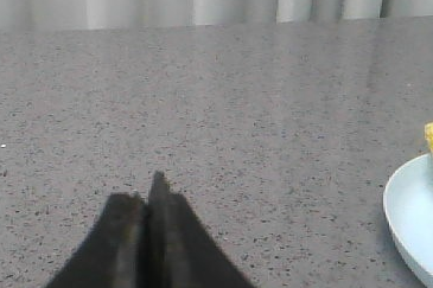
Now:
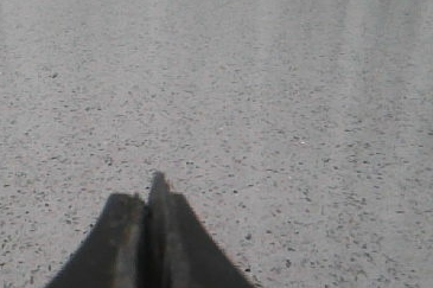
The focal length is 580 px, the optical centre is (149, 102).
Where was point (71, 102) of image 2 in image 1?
[20, 205]
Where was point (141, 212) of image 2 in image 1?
on the gripper
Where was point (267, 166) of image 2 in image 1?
hidden
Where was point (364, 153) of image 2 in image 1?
[275, 247]
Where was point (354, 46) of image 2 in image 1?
[273, 117]
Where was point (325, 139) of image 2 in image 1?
[243, 232]
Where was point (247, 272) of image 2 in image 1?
out of view
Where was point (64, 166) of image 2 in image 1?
[16, 284]
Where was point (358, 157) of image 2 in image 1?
[270, 251]
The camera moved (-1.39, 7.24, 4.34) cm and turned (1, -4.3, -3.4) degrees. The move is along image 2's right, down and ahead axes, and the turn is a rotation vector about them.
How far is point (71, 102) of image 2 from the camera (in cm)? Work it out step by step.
Match in image 1: (20, 205)
Lens distortion: small
Without the rotation = (20, 205) rotated by (-1, 4.3, 3.4) degrees = (59, 207)
Disparity in y = 207 − 102 = 105 px
Pixels from centre = 207 − 102 = 105 px
Depth = (focal length × move down − pixels from centre × move ahead) / disparity = (580 × 7.24 − 105 × 4.34) / 105 = (4199.2 − 455.7) / 105 = 3743.5 / 105 = 35.7 cm
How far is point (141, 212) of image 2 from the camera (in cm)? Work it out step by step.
Match in image 1: it moves with the camera, so can't triangulate
Depth by eye ≈ 11.2 cm
